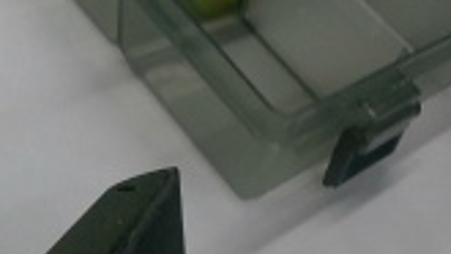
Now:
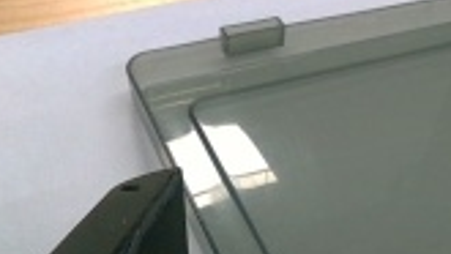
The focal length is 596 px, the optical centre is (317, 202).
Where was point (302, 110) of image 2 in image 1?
out of view
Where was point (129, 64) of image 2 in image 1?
out of view
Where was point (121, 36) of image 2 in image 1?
out of view
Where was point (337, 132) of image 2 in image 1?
out of view
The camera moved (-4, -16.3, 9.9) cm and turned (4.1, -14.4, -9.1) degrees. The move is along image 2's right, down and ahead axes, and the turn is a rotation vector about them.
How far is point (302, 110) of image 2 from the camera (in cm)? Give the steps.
Same point in image 1: out of view, so can't triangulate
Depth ≈ 18.6 cm
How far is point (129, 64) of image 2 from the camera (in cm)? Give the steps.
Same point in image 1: out of view, so can't triangulate
Depth ≈ 18.2 cm
